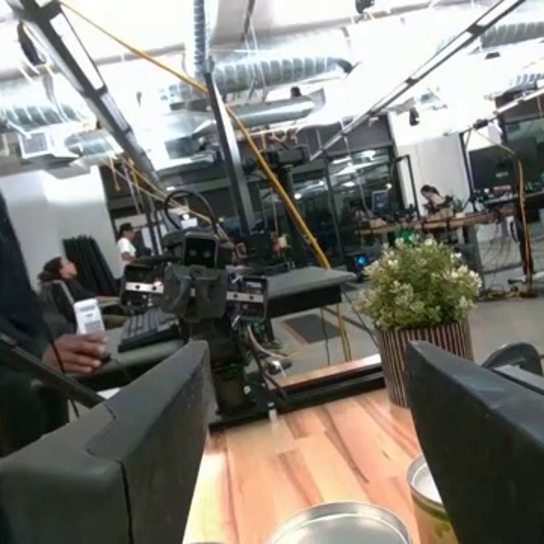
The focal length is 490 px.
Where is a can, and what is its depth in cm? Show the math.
Location: (334, 522)
Edge pixels: (284, 522), (402, 522)
Span in the image = 402 - 284 = 118 px
Real span ≈ 5.7 cm
Depth = focal length × real span / span in the image = 490 × 5.7 / 118 = 23.7 cm
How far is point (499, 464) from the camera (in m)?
0.072
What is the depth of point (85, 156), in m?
4.896
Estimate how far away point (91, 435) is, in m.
0.064
